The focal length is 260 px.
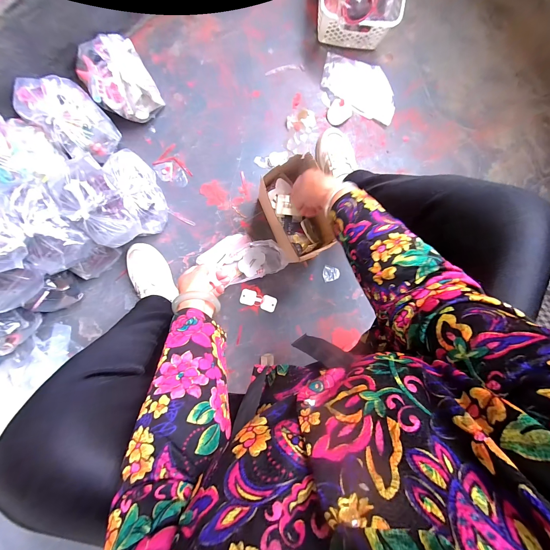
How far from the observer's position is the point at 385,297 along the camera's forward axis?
1.022 ft

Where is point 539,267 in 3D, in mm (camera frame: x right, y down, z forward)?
(288, -8, 281)

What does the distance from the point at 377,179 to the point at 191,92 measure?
52.5 cm

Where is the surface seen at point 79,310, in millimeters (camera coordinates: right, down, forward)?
(-511, 93, 676)

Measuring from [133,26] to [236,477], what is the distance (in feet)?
3.03

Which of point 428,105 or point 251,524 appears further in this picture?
point 428,105

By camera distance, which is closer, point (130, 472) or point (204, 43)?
point (130, 472)

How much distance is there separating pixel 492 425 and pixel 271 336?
58.9 cm

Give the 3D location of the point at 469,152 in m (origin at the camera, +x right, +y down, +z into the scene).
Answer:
(0.552, -0.348, 0.735)

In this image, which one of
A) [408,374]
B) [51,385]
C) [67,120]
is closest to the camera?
[408,374]

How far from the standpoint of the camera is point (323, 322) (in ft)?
2.42

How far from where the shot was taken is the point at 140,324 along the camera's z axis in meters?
0.49

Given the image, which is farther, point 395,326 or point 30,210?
point 30,210

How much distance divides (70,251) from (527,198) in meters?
0.74

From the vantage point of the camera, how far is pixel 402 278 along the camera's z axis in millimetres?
297

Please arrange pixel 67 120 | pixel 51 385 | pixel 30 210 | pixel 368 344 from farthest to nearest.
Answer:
pixel 67 120 → pixel 30 210 → pixel 368 344 → pixel 51 385

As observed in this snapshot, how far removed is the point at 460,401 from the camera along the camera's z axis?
6.81 inches

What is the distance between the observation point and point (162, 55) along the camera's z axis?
0.65 meters

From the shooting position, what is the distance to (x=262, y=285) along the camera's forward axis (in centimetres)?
70.5

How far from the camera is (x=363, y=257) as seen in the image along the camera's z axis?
0.34 metres

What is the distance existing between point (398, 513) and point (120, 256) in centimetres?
71.5

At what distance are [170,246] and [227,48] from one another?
0.53 metres

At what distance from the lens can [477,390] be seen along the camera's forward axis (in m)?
0.16
